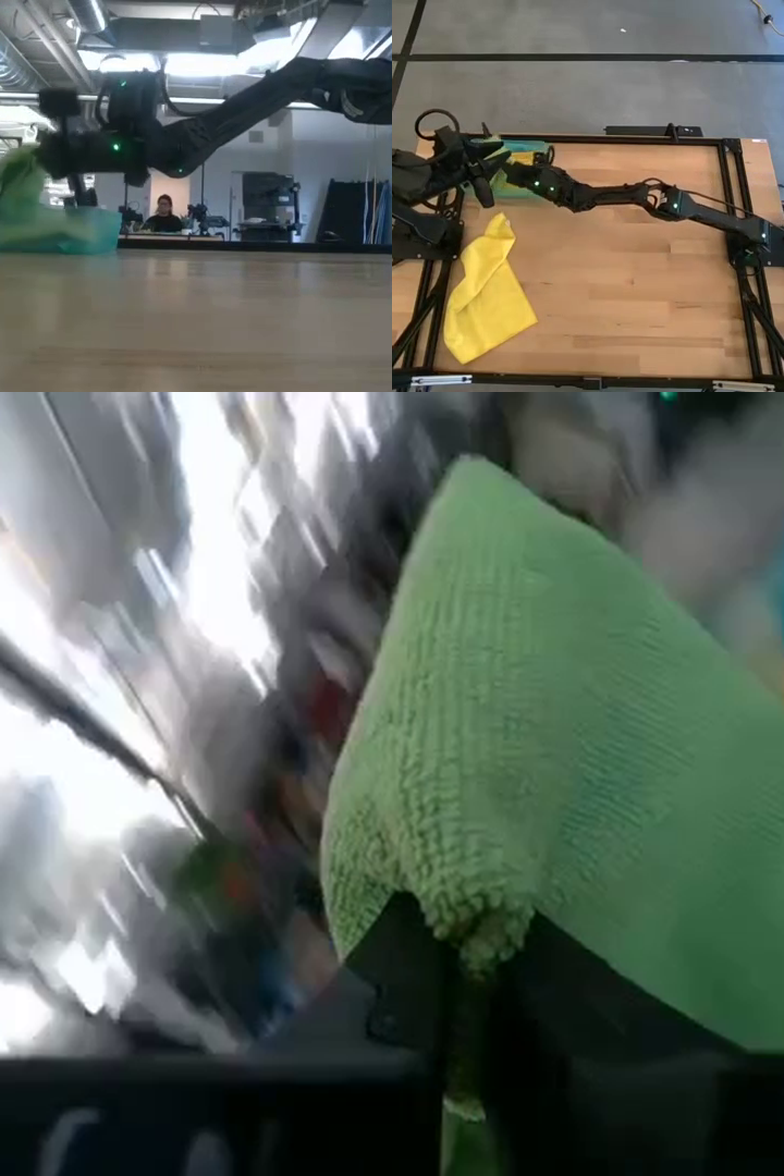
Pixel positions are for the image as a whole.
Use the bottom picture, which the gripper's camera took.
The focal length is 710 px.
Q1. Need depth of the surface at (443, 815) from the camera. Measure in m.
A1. 0.09 m

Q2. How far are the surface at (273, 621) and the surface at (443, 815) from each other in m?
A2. 3.00 m

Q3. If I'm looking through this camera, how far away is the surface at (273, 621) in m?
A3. 2.97 m

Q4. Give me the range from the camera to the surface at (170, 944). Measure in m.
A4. 2.83 m

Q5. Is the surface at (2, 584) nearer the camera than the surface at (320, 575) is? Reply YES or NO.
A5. YES

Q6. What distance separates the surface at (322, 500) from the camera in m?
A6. 2.85 m

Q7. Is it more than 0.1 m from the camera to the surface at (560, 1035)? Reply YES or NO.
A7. NO

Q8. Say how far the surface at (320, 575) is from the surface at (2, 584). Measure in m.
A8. 1.24 m

